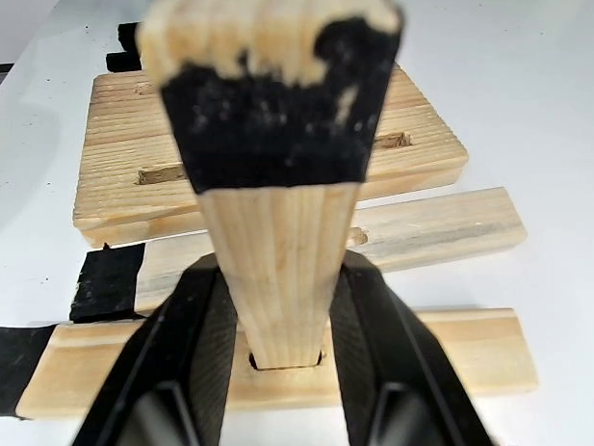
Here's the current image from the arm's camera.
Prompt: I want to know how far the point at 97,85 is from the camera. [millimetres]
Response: Its depth is about 212mm.

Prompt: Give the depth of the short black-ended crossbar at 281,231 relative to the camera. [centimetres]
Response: Looks like 5.7cm.

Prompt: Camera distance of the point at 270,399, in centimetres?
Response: Maybe 10.5cm.

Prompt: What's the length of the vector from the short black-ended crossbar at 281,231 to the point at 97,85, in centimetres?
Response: Straight line: 23.1cm.

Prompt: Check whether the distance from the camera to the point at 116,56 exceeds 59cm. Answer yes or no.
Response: No.

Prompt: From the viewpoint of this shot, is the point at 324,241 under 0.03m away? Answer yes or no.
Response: No.

